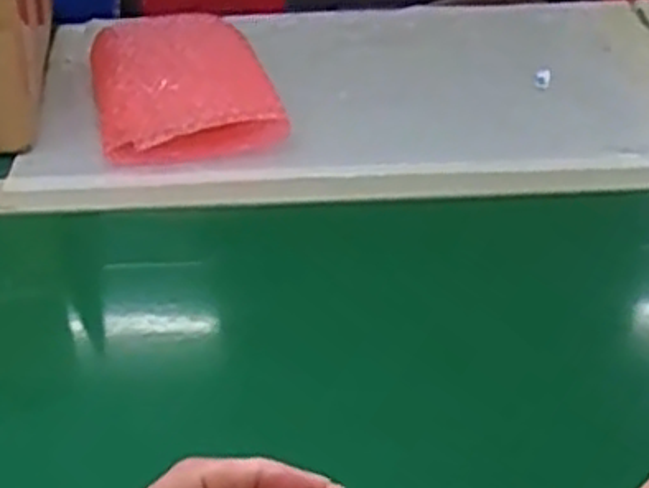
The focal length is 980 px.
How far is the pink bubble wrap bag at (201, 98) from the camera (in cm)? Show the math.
Edges: (94, 100), (281, 100)
Actual span ≈ 15.9 cm
Span in the image = 281 − 94 = 187 px
Depth = focal length × actual span / span in the image = 980 × 15.9 / 187 = 83.3 cm
